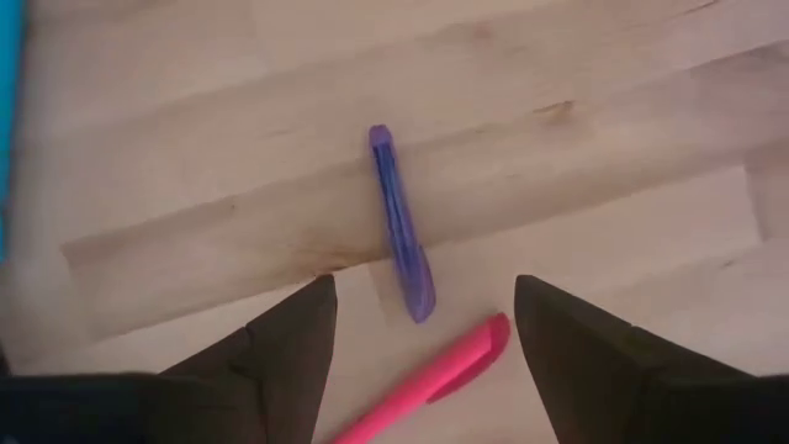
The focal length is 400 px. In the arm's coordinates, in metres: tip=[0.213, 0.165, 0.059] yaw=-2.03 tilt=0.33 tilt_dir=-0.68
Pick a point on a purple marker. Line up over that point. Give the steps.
Purple marker: at (412, 265)
Going straight down, the gripper lands at: (402, 260)
Offset right in the image ≈ 0.004 m
Offset up in the image ≈ -0.002 m
Image right, in the arm's axes = (cos(yaw), sin(yaw)) = (cos(-2.03), sin(-2.03)) = (-0.443, -0.896)
Image up, in the arm's axes = (-sin(yaw), cos(yaw)) = (0.896, -0.443)
Move = offset right × image right + offset up × image up = 0.004 × (-0.443, -0.896) + (-0.002) × (0.896, -0.443) = (-0.004, -0.003) m
New position = tip + move = (0.213, 0.165) + (-0.004, -0.003) = (0.209, 0.162) m
Distance to move = √((-0.004)² + (-0.003)²) = 0.005 m
Lined up before moving (within 0.02 m)? 0.005 < 0.02, so yes
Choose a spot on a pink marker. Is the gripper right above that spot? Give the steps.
Pink marker: at (475, 352)
Going straight down, the gripper lands at: (402, 260)
Offset right in the image ≈ 0.033 m
Offset up in the image ≈ -0.042 m
Image right, in the arm's axes = (cos(yaw), sin(yaw)) = (cos(-2.03), sin(-2.03)) = (-0.443, -0.896)
Image up, in the arm's axes = (-sin(yaw), cos(yaw)) = (0.896, -0.443)
Move = offset right × image right + offset up × image up = 0.033 × (-0.443, -0.896) + (-0.042) × (0.896, -0.443) = (-0.052, -0.011) m
New position = tip + move = (0.213, 0.165) + (-0.052, -0.011) = (0.161, 0.154) m
Distance to move = √((-0.052)² + (-0.011)²) = 0.053 m
Lined up (within 0.02 m)? 0.053 ≥ 0.02, so no
